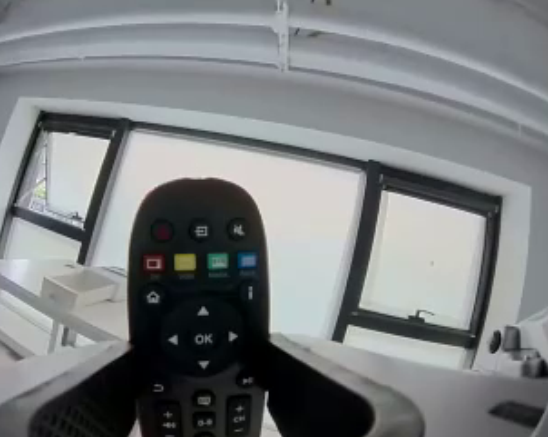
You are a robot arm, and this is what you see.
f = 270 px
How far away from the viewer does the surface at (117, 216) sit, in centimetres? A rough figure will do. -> about 165 centimetres
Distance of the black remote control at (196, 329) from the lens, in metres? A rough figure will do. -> about 0.09 metres
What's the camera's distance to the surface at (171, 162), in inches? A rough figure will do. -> about 67 inches
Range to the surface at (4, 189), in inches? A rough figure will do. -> about 57 inches
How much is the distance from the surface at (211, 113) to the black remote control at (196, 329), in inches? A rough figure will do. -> about 58 inches
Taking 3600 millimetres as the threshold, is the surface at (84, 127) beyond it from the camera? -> no
